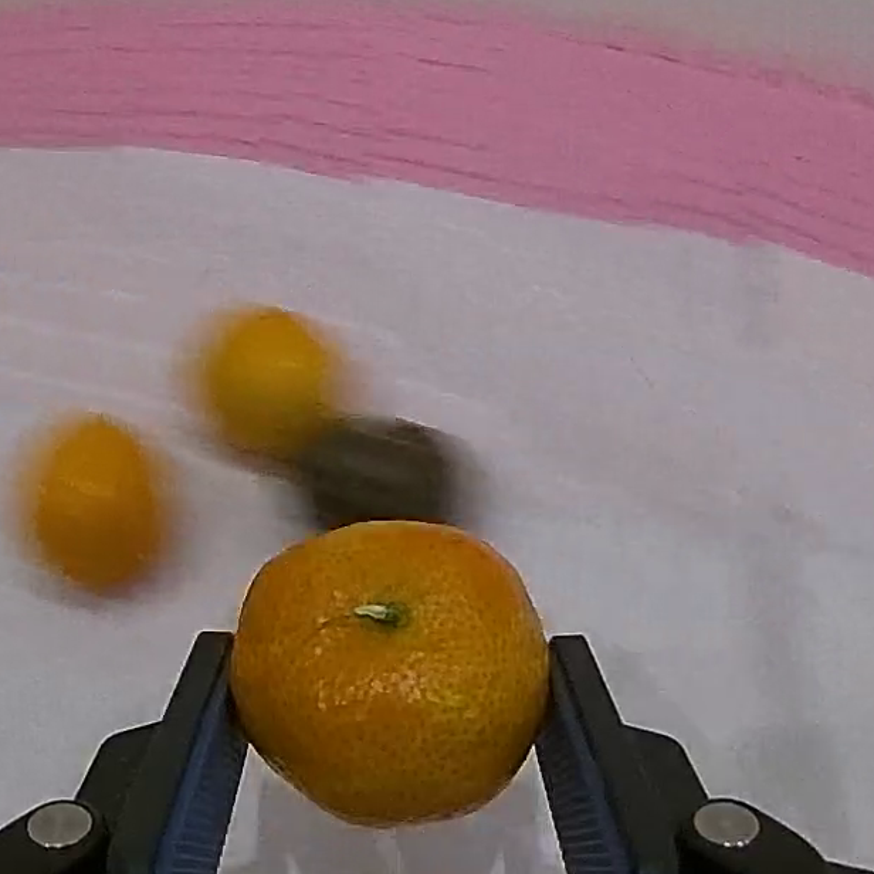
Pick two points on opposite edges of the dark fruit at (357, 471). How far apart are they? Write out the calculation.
Real size ~ 3.9 cm
Endpoints: (287, 474), (460, 467)
Size in pixels = sqrt((460 - 287)**2 + (474 - 467)**2) = 173 px
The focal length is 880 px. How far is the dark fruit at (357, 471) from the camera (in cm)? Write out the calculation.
Depth = focal length * real size / size in pixels = 880 * 3.9 / 173 = 19.8 cm
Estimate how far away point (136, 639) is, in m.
0.19
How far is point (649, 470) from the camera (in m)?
0.22
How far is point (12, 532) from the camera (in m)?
0.21
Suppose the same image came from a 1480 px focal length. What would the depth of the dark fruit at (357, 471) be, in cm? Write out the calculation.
Depth = focal length * real size / size in pixels = 1480 * 3.9 / 173 = 33.4 cm
